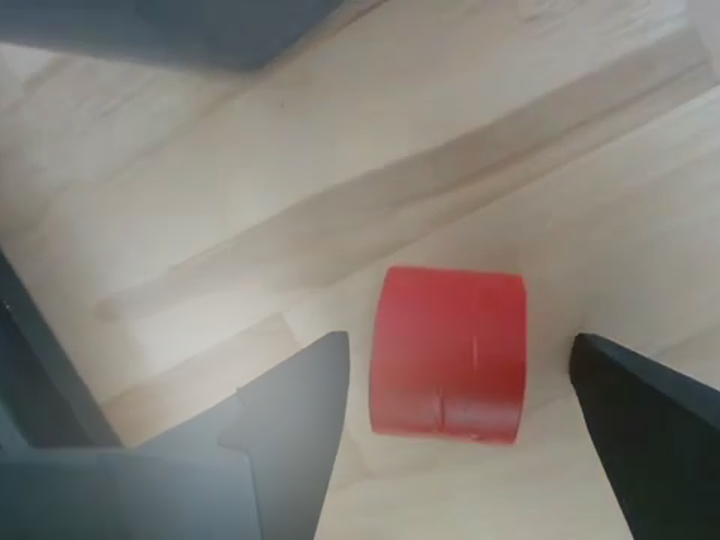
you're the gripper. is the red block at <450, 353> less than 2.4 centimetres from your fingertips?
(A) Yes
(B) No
A
